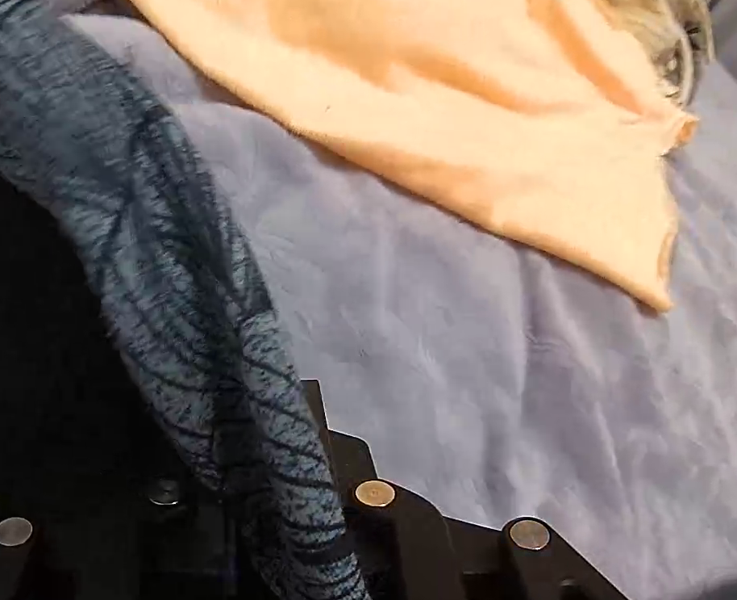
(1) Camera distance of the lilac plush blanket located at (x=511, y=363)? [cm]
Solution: about 27.4 centimetres
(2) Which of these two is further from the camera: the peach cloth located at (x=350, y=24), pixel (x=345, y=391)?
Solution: the peach cloth located at (x=350, y=24)
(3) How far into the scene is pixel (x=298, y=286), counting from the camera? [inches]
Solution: about 9.3 inches
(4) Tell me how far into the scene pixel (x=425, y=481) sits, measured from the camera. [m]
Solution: about 0.225 metres
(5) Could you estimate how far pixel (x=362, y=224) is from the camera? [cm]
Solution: about 26.7 centimetres
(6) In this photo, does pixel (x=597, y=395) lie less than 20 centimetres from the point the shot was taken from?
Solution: no
